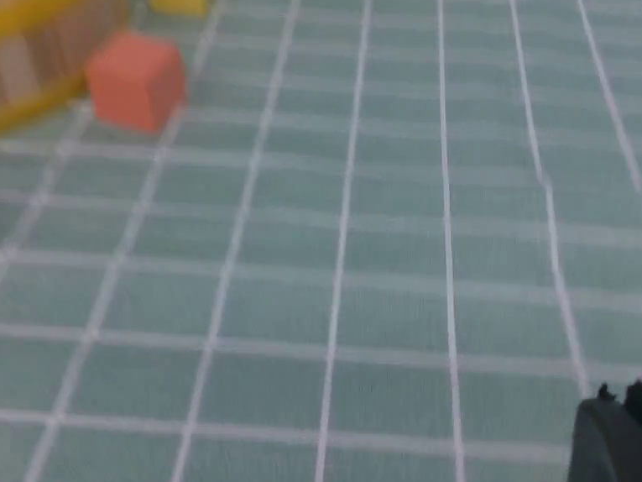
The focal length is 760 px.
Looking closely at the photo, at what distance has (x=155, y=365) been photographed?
0.314 meters

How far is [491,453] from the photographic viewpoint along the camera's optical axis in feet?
0.916

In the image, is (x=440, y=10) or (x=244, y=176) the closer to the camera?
(x=244, y=176)

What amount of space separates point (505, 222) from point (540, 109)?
0.099m

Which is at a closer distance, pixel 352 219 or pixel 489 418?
pixel 489 418

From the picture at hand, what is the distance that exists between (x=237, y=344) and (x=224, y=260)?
0.174ft

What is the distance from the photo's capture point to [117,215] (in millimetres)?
387

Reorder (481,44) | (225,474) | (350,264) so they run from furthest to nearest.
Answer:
(481,44) → (350,264) → (225,474)

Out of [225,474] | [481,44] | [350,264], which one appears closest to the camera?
[225,474]

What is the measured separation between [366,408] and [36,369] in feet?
0.451

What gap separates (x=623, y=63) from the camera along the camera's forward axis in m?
0.467

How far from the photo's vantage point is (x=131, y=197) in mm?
397

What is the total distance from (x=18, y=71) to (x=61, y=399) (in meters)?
0.197

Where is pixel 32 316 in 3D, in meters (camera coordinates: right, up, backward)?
(-0.128, -0.034, -0.337)

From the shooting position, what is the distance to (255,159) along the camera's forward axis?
16.46 inches

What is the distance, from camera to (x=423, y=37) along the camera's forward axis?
509 millimetres

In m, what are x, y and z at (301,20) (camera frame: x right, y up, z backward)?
(-0.013, 0.153, -0.538)

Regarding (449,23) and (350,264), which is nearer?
(350,264)

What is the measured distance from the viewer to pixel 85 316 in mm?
336

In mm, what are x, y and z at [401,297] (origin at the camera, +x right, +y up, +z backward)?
(36, -25, -341)

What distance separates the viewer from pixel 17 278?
0.356 metres

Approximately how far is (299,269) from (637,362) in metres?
0.150

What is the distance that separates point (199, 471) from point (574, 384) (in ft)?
0.490
